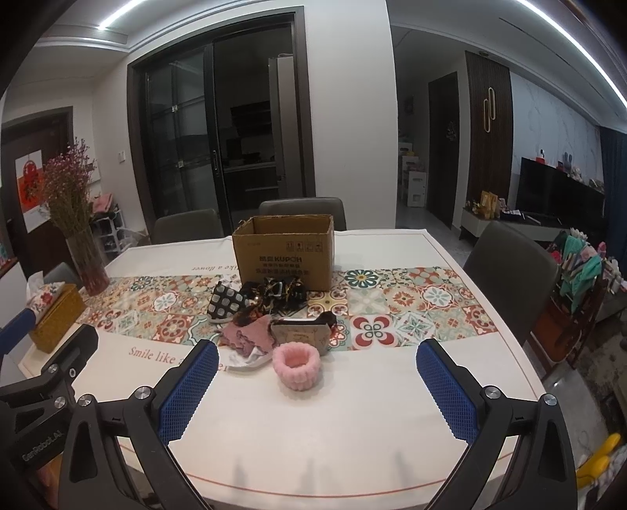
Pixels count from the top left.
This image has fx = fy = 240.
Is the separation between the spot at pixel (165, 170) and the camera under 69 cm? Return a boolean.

False

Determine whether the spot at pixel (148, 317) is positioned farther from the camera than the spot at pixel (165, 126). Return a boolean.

False

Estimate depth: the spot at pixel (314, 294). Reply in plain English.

The distance from the camera to the spot at pixel (314, 294) is 58.8 cm.

